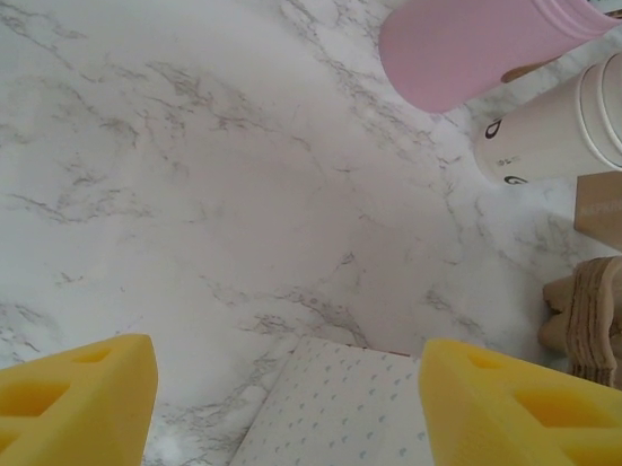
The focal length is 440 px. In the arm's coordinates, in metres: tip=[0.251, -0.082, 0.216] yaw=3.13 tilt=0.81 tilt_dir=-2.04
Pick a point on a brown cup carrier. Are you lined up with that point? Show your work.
Brown cup carrier: pixel (596, 326)
Spot straight below the gripper: (152, 325)
Gap right in the picture ≈ 0.335 m
Gap up in the picture ≈ 0.001 m
Picture right, in the arm's axes = (cos(yaw), sin(yaw)) = (cos(3.13), sin(3.13)) = (-1.000, 0.012)
Picture up, in the arm's axes = (-sin(yaw), cos(yaw)) = (-0.012, -1.000)
Move = gap right × picture right + gap up × picture up = 0.335 × (-1.000, 0.012) + 0.001 × (-0.012, -1.000) = (-0.335, 0.003) m
Goal = tip + move = (0.251, -0.082) + (-0.335, 0.003) = (-0.084, -0.079) m
Length of the move = √((-0.335)² + 0.003²) = 0.335 m
Lined up (within 0.02 m)? 0.335 ≥ 0.02, so no
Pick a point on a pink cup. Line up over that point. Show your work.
Pink cup: pixel (493, 15)
Spot straight below the gripper: (152, 325)
Gap right in the picture ≈ 0.191 m
Gap up in the picture ≈ 0.207 m
Picture right, in the arm's axes = (cos(yaw), sin(yaw)) = (cos(3.13), sin(3.13)) = (-1.000, 0.012)
Picture up, in the arm's axes = (-sin(yaw), cos(yaw)) = (-0.012, -1.000)
Move = gap right × picture right + gap up × picture up = 0.191 × (-1.000, 0.012) + 0.207 × (-0.012, -1.000) = (-0.193, -0.205) m
Goal = tip + move = (0.251, -0.082) + (-0.193, -0.205) = (0.058, -0.287) m
Length of the move = √((-0.193)² + (-0.205)²) = 0.282 m
Lined up already (within 0.02 m)? 0.282 ≥ 0.02, so no
